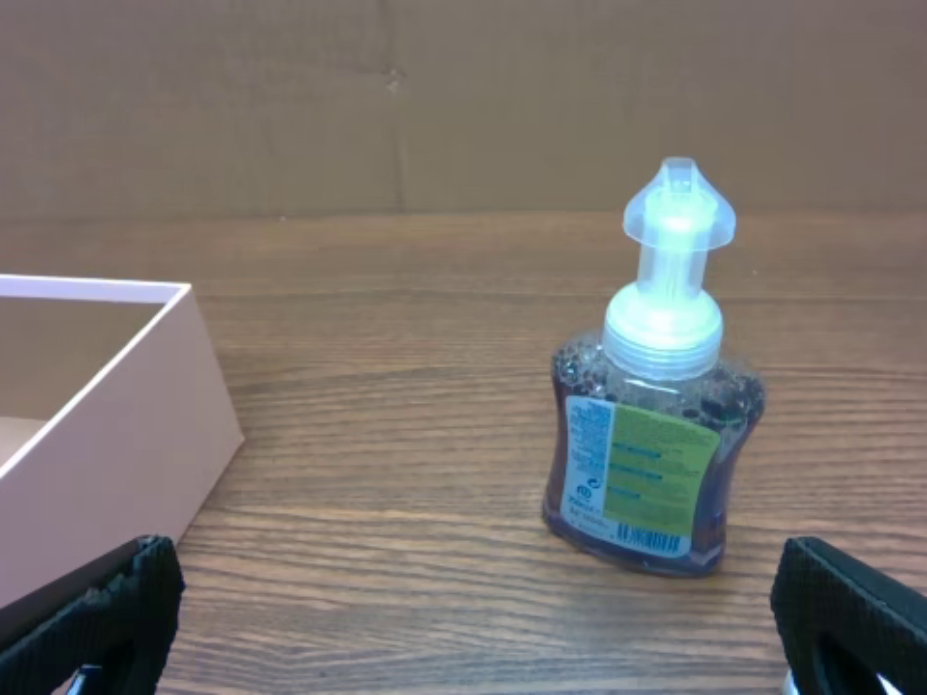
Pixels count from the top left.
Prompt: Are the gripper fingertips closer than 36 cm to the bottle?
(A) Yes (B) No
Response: A

